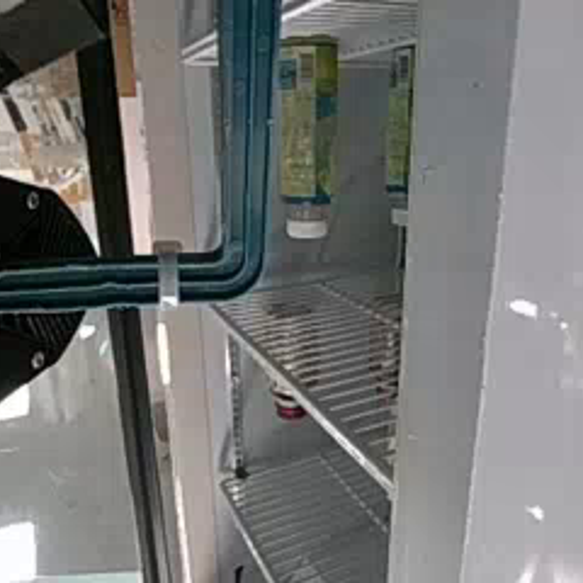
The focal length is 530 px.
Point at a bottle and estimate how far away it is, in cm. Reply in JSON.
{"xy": [307, 54], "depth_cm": 45.5}
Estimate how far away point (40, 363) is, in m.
0.145
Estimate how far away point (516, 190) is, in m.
0.155
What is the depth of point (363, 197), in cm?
71.7
